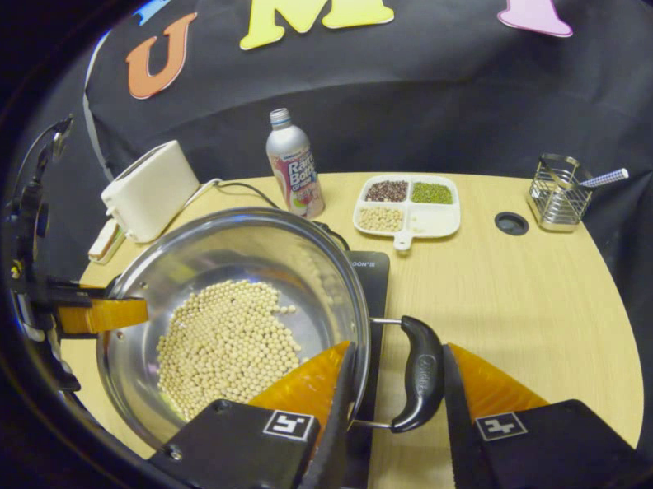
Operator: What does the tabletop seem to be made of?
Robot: Light wood or wood-effect laminate
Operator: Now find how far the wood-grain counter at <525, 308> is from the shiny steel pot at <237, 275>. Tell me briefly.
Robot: About 12.2 in, straight-line.
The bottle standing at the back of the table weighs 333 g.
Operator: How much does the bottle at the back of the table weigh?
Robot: The bottle weighs 333 g.
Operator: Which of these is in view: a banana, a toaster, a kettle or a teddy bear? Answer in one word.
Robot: Toaster
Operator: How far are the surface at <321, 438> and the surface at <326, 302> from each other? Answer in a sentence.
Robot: It comes to 5.4 in.
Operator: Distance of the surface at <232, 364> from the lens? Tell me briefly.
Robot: About 8.1 in from the camera.
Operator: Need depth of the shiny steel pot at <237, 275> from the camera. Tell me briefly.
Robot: 10.3 in from the camera.
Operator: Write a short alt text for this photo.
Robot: A robot gripper by the handle of a metal pot of pale round beans on a table.
